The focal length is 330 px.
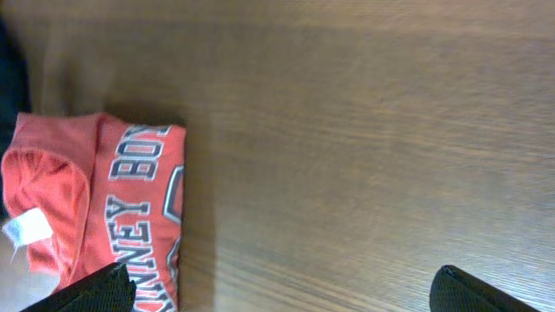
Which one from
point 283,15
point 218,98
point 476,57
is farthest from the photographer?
point 218,98

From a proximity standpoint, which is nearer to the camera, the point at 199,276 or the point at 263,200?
the point at 263,200

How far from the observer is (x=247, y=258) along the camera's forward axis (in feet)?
1.11

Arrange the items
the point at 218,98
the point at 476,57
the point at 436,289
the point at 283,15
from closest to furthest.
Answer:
1. the point at 436,289
2. the point at 476,57
3. the point at 283,15
4. the point at 218,98

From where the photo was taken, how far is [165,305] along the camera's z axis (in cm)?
33.2

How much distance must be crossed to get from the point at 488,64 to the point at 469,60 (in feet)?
0.05

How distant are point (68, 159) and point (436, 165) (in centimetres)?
34.8

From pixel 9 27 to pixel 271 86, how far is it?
386mm

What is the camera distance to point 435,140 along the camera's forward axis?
0.28 m

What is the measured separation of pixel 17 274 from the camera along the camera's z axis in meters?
0.46

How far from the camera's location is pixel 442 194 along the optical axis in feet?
0.90

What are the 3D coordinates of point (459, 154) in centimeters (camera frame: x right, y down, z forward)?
(15.3, -0.1, 27.0)

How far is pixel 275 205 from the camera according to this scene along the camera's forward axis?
1.065ft

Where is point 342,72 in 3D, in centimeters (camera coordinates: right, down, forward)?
(5.9, -7.7, 29.9)

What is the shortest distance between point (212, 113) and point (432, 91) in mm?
211

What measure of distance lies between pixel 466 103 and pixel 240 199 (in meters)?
0.23

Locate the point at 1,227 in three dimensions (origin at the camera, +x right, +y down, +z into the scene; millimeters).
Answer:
(-393, 102, 462)

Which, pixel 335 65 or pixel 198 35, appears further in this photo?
pixel 198 35

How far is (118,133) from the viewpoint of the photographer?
1.113 ft

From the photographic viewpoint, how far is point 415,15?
0.910 ft

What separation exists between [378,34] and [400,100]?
6.2cm

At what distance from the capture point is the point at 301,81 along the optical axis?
31.2 cm

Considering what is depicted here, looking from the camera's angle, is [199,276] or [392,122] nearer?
[392,122]
